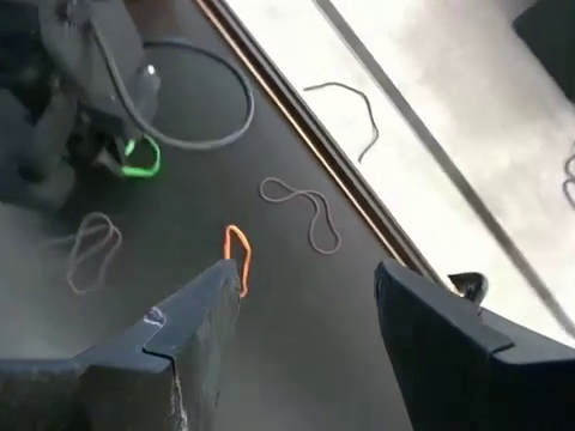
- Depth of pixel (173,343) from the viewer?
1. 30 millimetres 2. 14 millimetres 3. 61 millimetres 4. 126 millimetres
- 3
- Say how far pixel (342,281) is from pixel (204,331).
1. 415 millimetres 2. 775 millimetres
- 1
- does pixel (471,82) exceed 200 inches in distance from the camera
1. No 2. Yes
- 1
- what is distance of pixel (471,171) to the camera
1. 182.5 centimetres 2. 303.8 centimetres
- 1
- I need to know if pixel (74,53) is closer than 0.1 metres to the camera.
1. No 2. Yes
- 1
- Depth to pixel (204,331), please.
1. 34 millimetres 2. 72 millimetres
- 2
